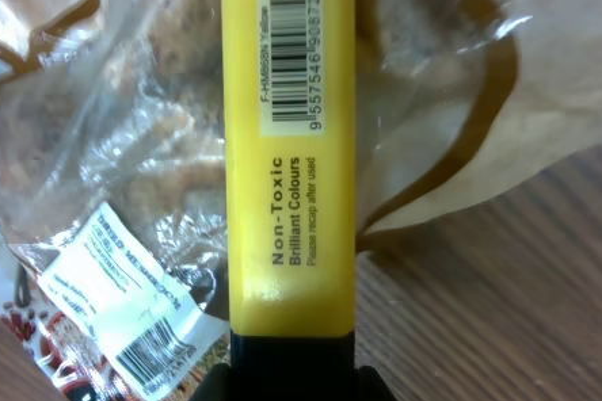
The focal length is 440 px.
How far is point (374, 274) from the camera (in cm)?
12.7
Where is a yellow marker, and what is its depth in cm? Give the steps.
Position in the image: (288, 22)
Opposite edges: (228, 161), (354, 161)
Apparent span = 354 - 228 = 126 px
Physical span ≈ 2.5 cm
Distance = focal length × physical span / apparent span = 440 × 2.5 / 126 = 8.7 cm
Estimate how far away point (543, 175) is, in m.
0.108
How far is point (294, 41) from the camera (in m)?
0.083
